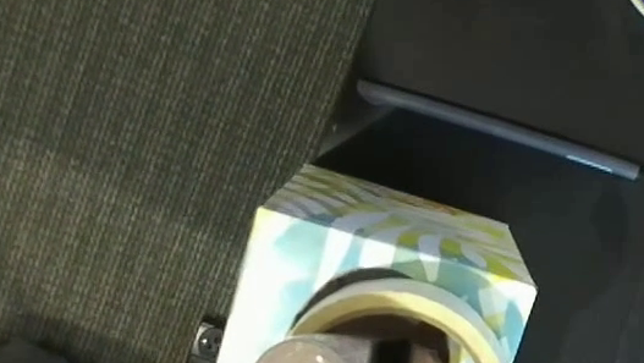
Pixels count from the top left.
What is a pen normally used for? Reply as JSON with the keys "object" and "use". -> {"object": "pen", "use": "writing or drawing"}
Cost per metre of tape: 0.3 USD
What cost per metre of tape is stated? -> 0.3 USD
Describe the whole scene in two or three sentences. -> A box with a colourful leaf-like pattern sits near the edge of a dark surface, with a pale roll that looks like tape in front of it. A slim dark stick-shaped object, possibly a pen, lies on the surface behind the box. Greyish-brown textured carpet fills the left side of the view.
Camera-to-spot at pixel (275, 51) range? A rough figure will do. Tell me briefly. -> Maybe 1197mm.
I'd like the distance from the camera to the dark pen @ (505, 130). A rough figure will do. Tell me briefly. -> That's 459mm.
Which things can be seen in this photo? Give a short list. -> patterned box, pale ring-shaped roll, slim dark stick, dark surface, carpet
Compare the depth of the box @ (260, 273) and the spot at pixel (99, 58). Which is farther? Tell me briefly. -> Looks like the spot at pixel (99, 58).
